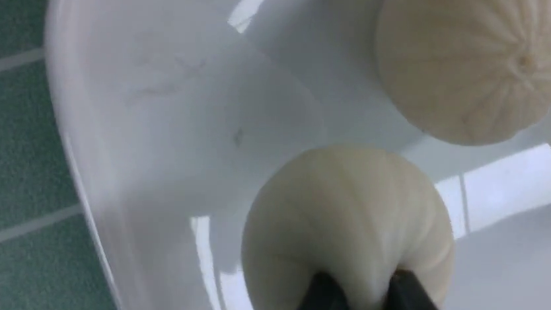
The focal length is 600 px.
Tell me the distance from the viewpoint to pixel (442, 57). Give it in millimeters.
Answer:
Close to 135 mm.
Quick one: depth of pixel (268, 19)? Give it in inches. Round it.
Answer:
I'd estimate 6 in.
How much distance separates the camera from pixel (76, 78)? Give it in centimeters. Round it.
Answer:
The camera is 14 cm from pixel (76, 78).
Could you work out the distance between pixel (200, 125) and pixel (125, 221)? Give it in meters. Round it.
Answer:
Around 0.03 m.
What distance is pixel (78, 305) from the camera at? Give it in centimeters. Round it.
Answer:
Maybe 17 cm.
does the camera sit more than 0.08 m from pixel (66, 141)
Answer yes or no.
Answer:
Yes.
